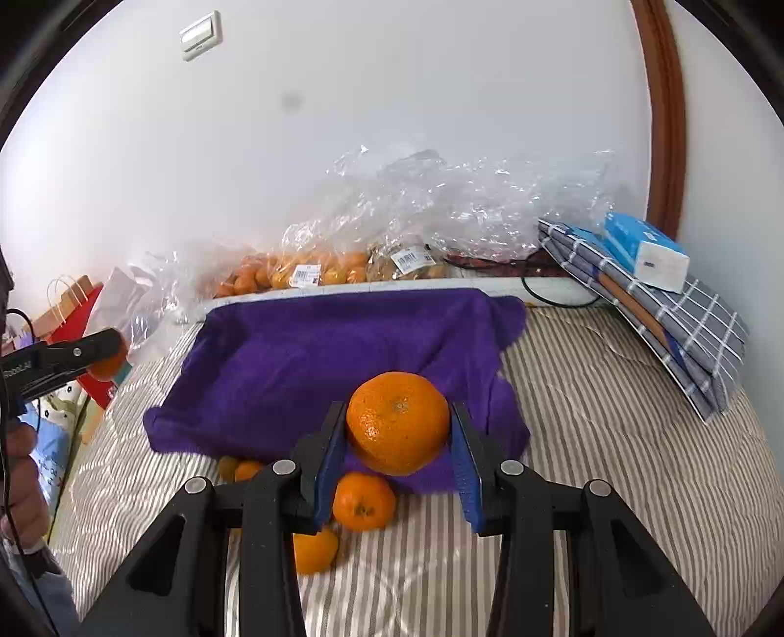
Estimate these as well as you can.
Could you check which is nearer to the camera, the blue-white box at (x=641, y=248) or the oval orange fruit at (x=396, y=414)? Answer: I'd say the oval orange fruit.
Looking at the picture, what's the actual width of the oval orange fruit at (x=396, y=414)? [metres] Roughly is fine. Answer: It's about 0.04 m across.
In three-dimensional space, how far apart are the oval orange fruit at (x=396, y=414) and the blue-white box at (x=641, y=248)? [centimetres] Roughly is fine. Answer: I get 36 cm.
